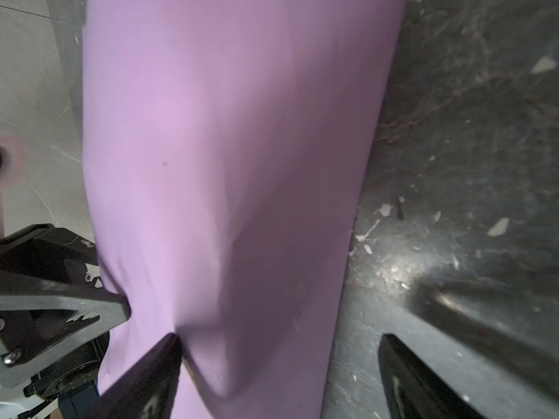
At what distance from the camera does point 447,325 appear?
9.5 centimeters
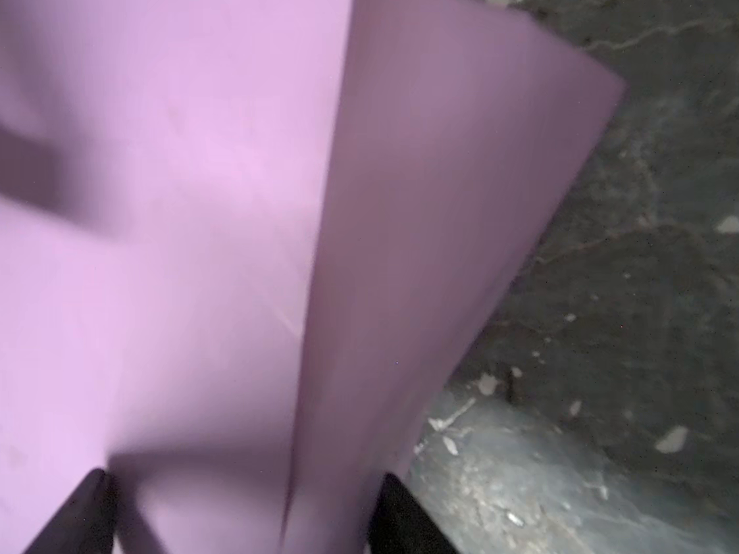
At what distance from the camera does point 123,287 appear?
6.7 centimeters
